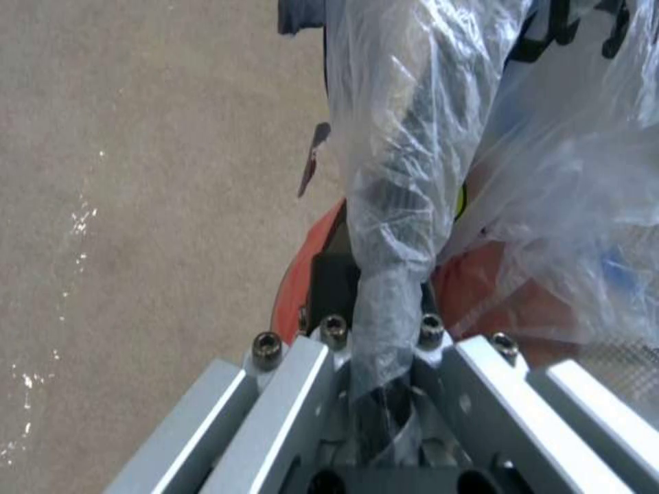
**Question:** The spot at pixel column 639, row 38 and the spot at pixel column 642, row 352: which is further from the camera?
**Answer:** The spot at pixel column 642, row 352.

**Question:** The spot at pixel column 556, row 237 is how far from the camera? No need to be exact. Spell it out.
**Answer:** Nineteen centimetres.

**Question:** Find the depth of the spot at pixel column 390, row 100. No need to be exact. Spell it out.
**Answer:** Nine centimetres.

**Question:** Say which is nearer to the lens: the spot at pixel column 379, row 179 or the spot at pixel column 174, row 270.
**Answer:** The spot at pixel column 379, row 179.

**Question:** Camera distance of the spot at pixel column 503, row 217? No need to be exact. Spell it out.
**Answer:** Nineteen centimetres.

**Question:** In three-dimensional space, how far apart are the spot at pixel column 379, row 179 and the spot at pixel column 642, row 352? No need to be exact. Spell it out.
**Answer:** Twenty-one centimetres.

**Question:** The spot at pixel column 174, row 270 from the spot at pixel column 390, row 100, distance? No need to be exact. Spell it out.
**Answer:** Forty-nine centimetres.

